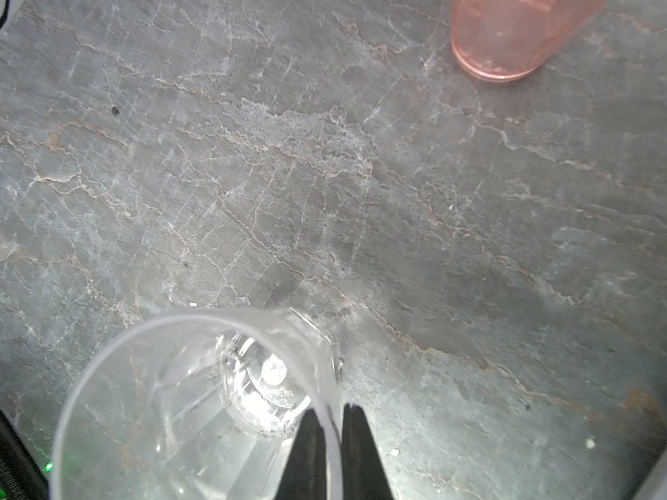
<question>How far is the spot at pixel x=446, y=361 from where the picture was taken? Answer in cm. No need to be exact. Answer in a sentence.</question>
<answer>Measured from the camera, the spot at pixel x=446, y=361 is 17 centimetres away.</answer>
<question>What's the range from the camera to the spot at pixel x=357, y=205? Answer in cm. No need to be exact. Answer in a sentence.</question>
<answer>The camera depth at the spot at pixel x=357, y=205 is 18 centimetres.</answer>
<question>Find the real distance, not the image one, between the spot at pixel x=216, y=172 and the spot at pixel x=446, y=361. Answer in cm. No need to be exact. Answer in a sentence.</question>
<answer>In the real scene, the spot at pixel x=216, y=172 and the spot at pixel x=446, y=361 are separated by 17 centimetres, point to point.</answer>
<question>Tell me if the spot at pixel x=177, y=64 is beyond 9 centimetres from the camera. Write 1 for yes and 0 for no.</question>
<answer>1</answer>
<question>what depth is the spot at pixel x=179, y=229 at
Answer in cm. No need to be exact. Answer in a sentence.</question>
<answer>As far as I can tell, the spot at pixel x=179, y=229 is 21 centimetres from the camera.</answer>
